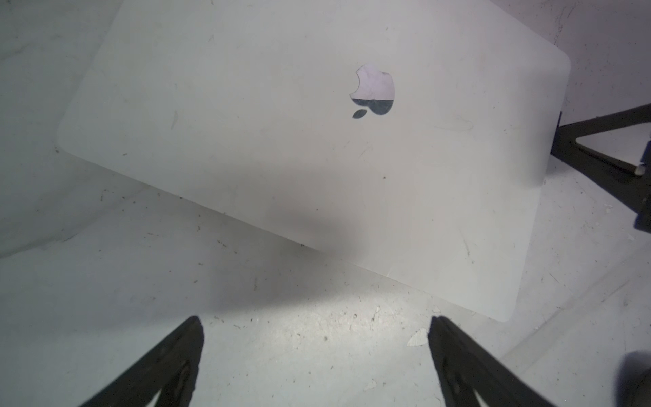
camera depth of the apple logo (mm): 152
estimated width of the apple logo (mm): 26
